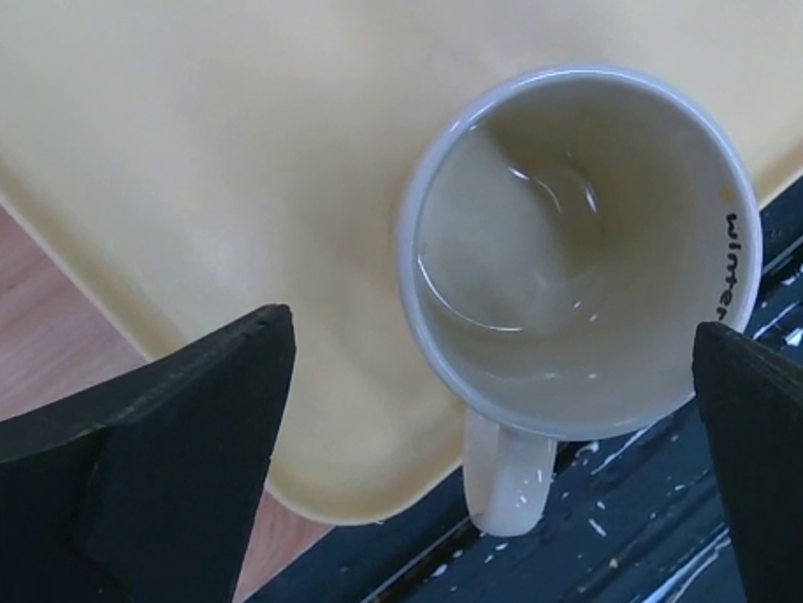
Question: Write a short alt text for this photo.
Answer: A pale mug sits near the corner of a cream-yellow tray, seen from above between two dark gripper fingers.

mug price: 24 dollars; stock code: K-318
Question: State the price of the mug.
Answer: The mug's price is 24 dollars.

Question: What's the approach-axis offset to the yellow tray located at [274, 30] from the fingertips?
Answer: Approximately 11.1 cm.

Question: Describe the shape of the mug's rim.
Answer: The mug's rim is round.

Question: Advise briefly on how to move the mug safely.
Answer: Keep it upright and move it gently.

